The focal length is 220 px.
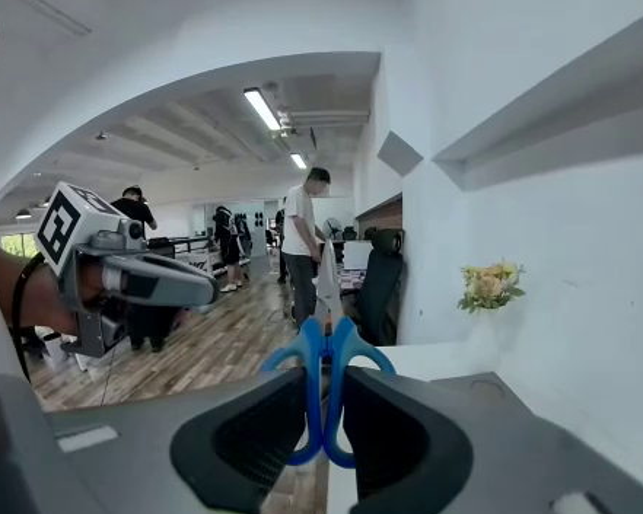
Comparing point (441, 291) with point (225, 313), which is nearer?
point (441, 291)

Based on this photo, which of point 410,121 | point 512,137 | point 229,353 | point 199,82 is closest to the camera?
point 512,137

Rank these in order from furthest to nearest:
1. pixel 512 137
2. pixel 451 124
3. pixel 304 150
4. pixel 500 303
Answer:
pixel 304 150 → pixel 451 124 → pixel 512 137 → pixel 500 303

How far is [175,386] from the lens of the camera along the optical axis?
57.00 inches

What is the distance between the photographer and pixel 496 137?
1.865ft

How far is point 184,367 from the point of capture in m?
1.732

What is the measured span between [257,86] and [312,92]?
770mm

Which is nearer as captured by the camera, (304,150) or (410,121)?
(410,121)

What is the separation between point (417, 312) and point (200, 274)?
1064mm

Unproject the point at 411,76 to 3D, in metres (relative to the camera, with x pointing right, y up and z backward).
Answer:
(0.431, 0.890, -0.851)

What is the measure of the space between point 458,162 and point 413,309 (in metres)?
0.777

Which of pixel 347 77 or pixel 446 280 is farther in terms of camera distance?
pixel 347 77

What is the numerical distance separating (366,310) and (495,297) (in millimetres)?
1029

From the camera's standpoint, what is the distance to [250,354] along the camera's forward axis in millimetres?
2016

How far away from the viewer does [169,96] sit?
1269 mm

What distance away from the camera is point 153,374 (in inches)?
61.47

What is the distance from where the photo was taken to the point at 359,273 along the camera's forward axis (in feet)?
6.287

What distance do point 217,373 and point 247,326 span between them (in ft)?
3.319

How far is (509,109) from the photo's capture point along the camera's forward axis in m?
0.397

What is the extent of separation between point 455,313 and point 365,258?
1112 mm

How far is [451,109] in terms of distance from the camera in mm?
643

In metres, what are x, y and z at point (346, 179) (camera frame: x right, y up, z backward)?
(0.549, 1.745, -4.780)

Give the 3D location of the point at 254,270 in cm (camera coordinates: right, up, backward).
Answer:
(-160.6, -31.0, -514.6)
